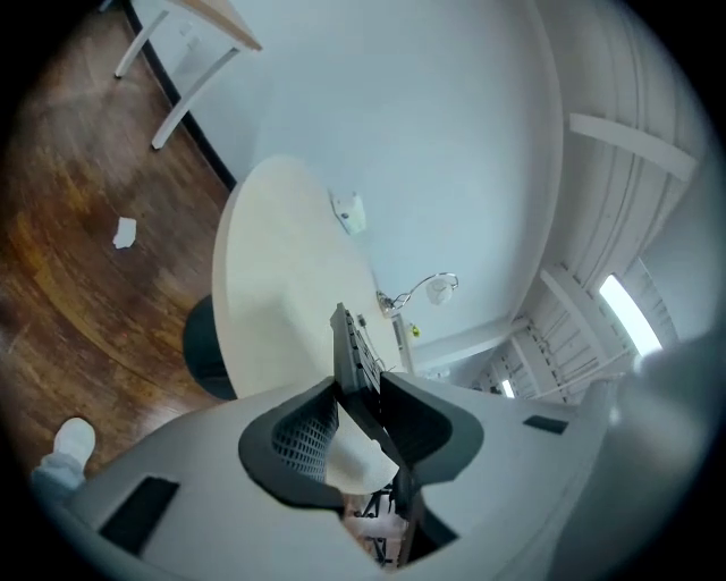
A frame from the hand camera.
Operator: Less than 4 centimetres from the camera: is that where the spot at column 423, row 407 is?
Robot: no
Operator: i need the depth for the spot at column 355, row 402
Report lengths in cm.
Robot: approx. 8.6 centimetres
Operator: So how far is the spot at column 423, row 407 from the spot at column 355, row 402 (cm)?
Robot: approx. 4.0 centimetres
